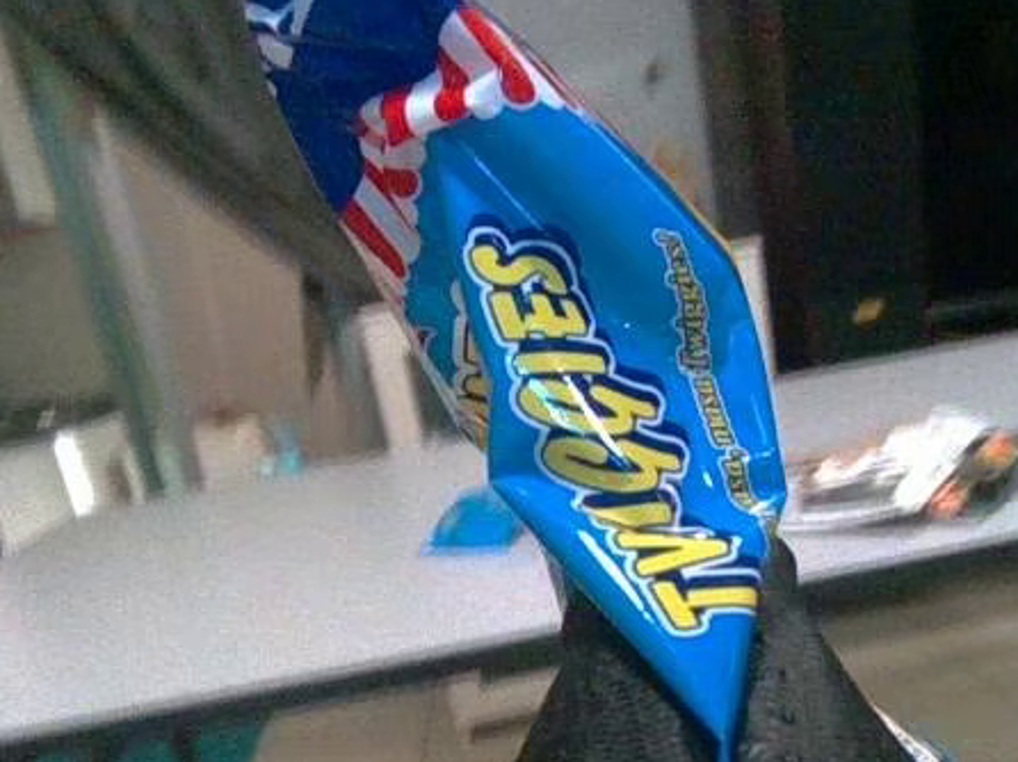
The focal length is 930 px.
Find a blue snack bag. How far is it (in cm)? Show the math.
Position in the image: (574, 309)
Edges: (459, 423), (731, 264)
Size in the image = sqrt((731 - 459)^2 + (423 - 264)^2) = 315 px
Real size: about 3.3 cm
Depth = focal length * real size / size in the image = 930 * 3.3 / 315 = 9.7 cm
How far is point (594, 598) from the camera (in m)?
0.08
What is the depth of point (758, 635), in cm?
7.9
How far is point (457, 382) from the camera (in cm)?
9.8
